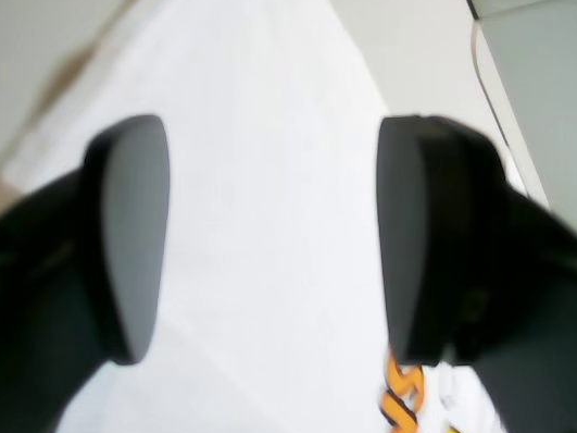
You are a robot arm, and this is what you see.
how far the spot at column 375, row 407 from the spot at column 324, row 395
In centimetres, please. It's about 5.6 cm.
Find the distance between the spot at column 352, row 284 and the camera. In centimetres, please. That's 34.2 cm.
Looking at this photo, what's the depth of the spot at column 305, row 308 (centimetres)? Depth: 30.2 cm.
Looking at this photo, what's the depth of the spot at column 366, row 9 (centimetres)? Roughly 39.6 cm from the viewpoint.
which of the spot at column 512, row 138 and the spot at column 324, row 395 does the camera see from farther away That would be the spot at column 512, row 138.
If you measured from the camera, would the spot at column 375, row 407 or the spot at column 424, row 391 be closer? The closer one is the spot at column 375, row 407.
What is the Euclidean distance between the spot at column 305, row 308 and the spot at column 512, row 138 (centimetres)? It's about 44.0 cm.
